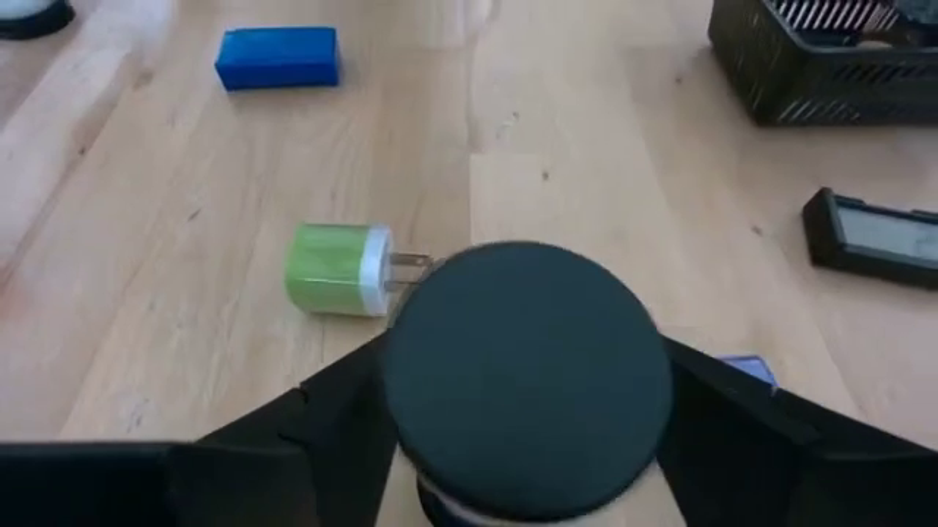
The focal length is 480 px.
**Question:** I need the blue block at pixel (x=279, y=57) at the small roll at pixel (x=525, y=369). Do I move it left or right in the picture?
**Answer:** Right

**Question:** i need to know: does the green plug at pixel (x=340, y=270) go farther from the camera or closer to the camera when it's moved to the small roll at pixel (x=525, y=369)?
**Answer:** Closer

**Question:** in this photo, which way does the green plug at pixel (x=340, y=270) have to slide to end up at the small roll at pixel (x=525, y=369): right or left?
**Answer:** Right

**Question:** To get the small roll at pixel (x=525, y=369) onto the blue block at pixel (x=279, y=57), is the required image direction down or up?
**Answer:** Up

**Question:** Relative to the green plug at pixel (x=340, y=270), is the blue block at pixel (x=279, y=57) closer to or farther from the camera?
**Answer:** Farther

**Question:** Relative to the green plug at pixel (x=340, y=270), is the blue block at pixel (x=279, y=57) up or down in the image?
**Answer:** Up

